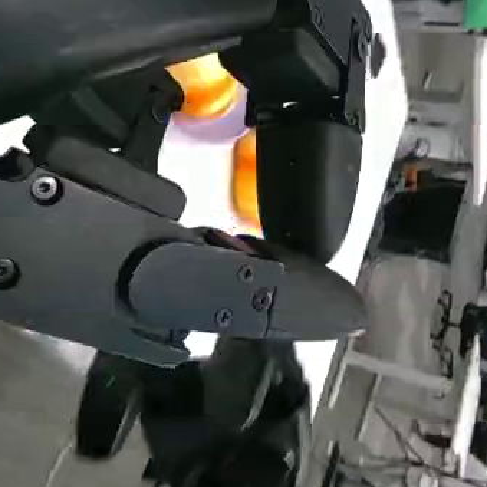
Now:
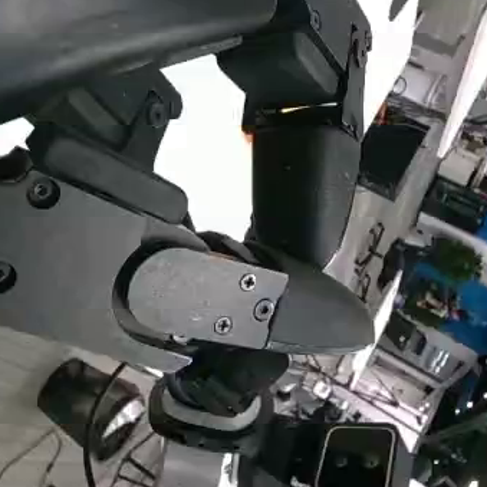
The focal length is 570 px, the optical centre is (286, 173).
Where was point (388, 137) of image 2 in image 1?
[427, 199]
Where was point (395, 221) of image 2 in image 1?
[461, 285]
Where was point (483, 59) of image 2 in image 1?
out of view
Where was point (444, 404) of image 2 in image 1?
out of view
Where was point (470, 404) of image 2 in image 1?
out of view
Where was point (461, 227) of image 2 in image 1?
out of view
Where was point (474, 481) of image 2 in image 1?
out of view
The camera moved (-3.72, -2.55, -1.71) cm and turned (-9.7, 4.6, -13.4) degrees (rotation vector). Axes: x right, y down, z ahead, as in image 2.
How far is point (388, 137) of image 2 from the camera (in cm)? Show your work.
Same point in image 1: (427, 199)
Lens distortion: small
Without the rotation = (427, 199) rotated by (9.7, -4.6, 13.4) degrees = (381, 130)
Disparity in x = 381 - 388 = -7 px, too small to triangulate
Depth by eye: about 267.3 cm
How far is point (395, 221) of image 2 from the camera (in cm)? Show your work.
Same point in image 1: (461, 285)
Lens distortion: small
Without the rotation = (461, 285) rotated by (9.7, -4.6, 13.4) degrees = (391, 217)
Disparity in x = 391 - 395 = -4 px, too small to triangulate
Depth by eye: about 442.9 cm
